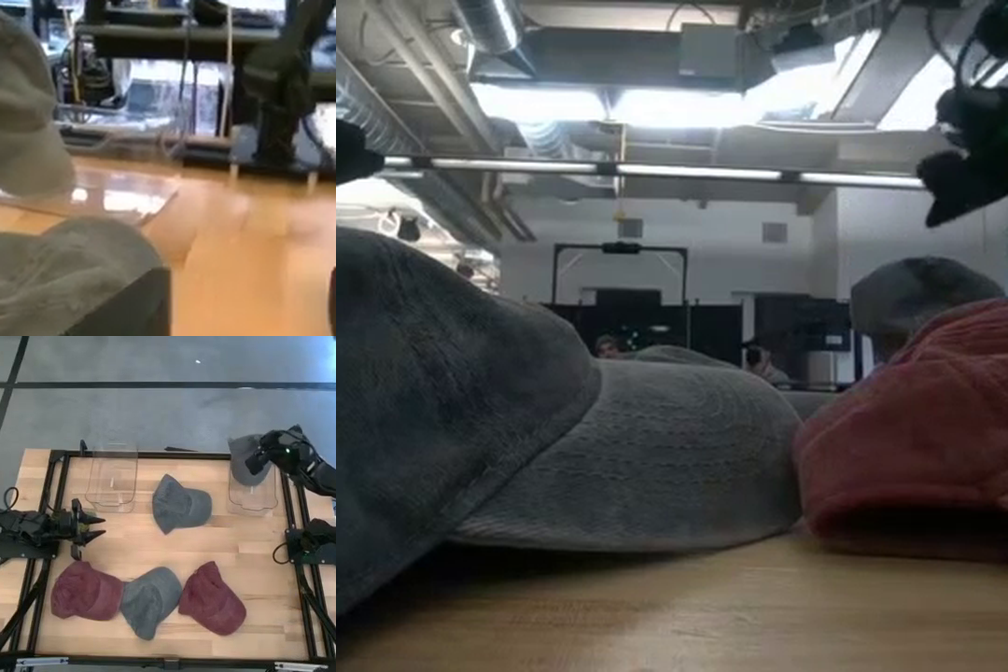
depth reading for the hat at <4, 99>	58.3 cm
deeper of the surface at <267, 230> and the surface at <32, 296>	the surface at <267, 230>
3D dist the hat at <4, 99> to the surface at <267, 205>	32.2 cm
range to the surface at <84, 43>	120.2 cm
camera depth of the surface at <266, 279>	48.1 cm
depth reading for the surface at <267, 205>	65.3 cm
